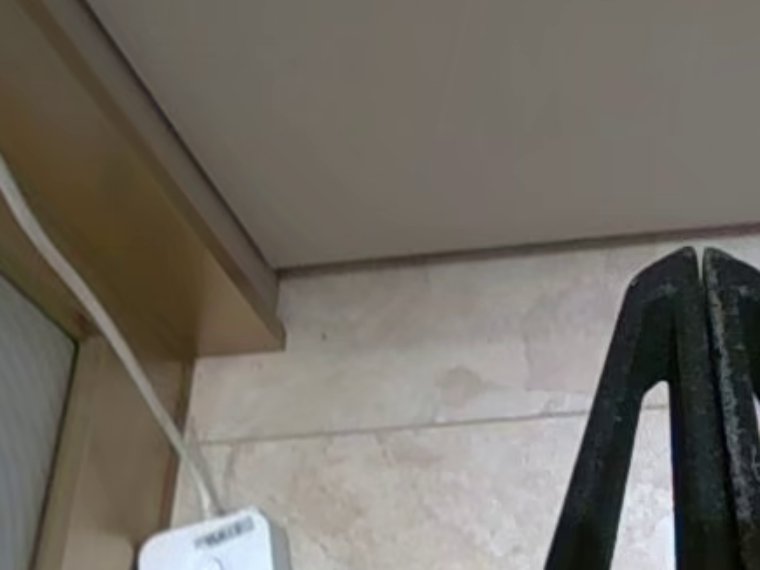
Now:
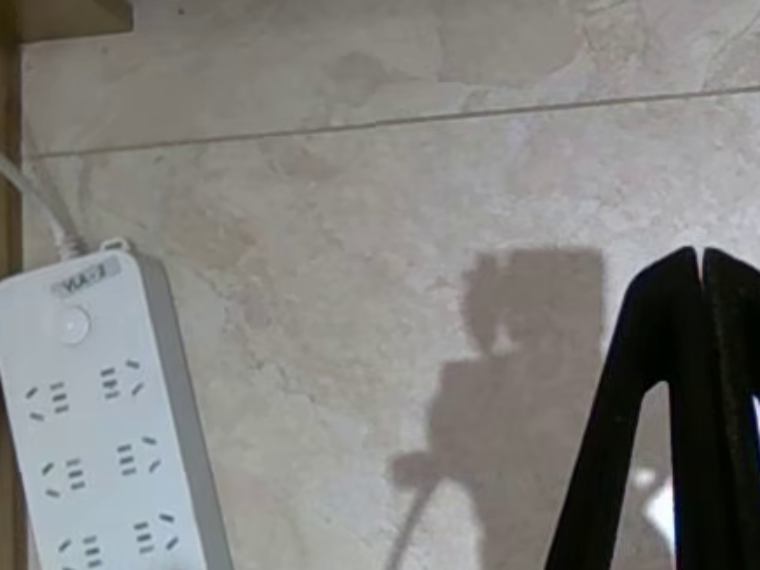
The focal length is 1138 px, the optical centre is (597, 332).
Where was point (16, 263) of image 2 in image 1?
[166, 525]
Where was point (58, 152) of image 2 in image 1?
[213, 441]
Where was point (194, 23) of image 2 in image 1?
[334, 344]
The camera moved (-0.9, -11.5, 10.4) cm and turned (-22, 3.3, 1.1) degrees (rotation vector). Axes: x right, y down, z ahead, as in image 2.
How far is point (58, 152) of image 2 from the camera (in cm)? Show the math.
Match in image 1: (213, 441)
Lens distortion: small
With the camera's turn undone = (213, 441) rotated by (22, -3.3, -1.1) degrees = (120, 0)
Disparity in y = 0 - 152 = -152 px
Pixels from centre = 0 - 332 = -332 px
Depth = (focal length * move down - pixels from centre * move ahead) / disparity = (1138 * (-11.5) - (-332) * 10.4) / (-152) = (-13087 - (-3452.8)) / (-152) = -9634.2 / (-152) = 63.4 cm
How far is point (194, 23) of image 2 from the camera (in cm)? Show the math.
Match in image 1: (334, 344)
Lens distortion: small
With the camera's turn undone = (334, 344) rotated by (22, -3.3, -1.1) degrees = (237, -111)
Disparity in y = -111 - 23 = -134 px
Pixels from centre = -111 - 332 = -443 px
Depth = (focal length * move down - pixels from centre * move ahead) / disparity = (1138 * (-11.5) - (-443) * 10.4) / (-134) = (-13087 - (-4607.2)) / (-134) = -8479.8 / (-134) = 63.3 cm
